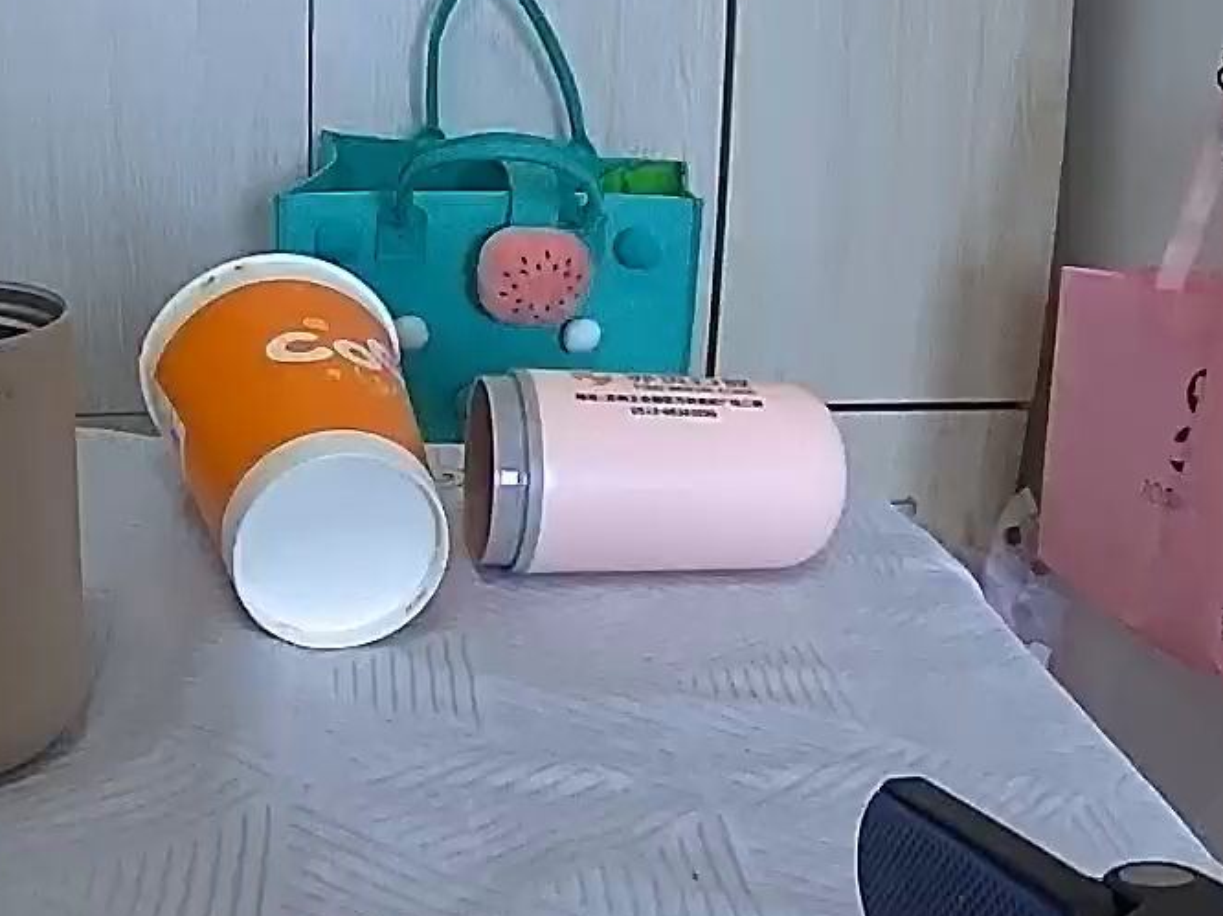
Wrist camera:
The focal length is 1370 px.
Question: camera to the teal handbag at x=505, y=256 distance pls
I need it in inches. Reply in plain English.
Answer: The teal handbag at x=505, y=256 sits 36.0 in from the camera.

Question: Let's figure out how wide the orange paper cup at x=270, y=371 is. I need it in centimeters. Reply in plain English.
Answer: The orange paper cup at x=270, y=371 is approximately 6.7 cm in width.

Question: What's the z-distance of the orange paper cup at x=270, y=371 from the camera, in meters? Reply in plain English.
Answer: Looking through the camera, the orange paper cup at x=270, y=371 is about 0.394 m away.

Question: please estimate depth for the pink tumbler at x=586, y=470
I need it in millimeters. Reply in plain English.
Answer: The distance between the lens and the pink tumbler at x=586, y=470 is 395 mm.

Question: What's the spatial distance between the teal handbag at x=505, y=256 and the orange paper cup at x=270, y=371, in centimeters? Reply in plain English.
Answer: The actual distance between the teal handbag at x=505, y=256 and the orange paper cup at x=270, y=371 is close to 54.3 cm.

